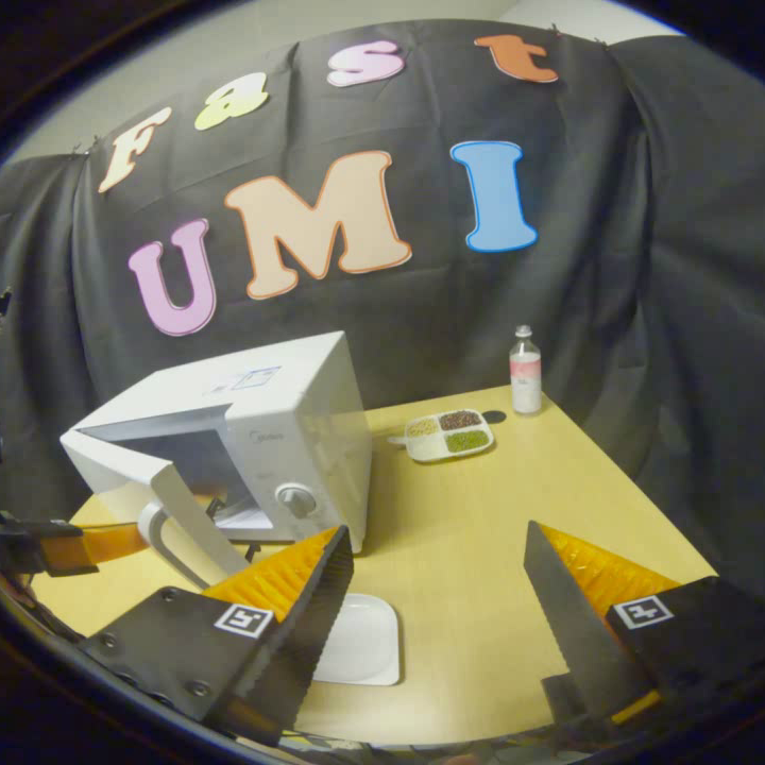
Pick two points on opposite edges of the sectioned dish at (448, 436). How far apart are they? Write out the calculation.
Actual size ≈ 16.5 cm
Edge pixels: (402, 444), (490, 428)
Apparent size = √((490 − 402)² + (444 − 428)²) = 89 px
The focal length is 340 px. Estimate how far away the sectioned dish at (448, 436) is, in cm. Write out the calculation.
Distance = focal length × actual size / apparent size = 340 × 16.5 / 89 = 63.0 cm
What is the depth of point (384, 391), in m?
0.766
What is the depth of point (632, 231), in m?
0.618
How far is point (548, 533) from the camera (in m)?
0.124
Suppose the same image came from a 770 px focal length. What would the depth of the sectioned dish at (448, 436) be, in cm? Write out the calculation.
Distance = focal length × actual size / apparent size = 770 × 16.5 / 89 = 142.8 cm
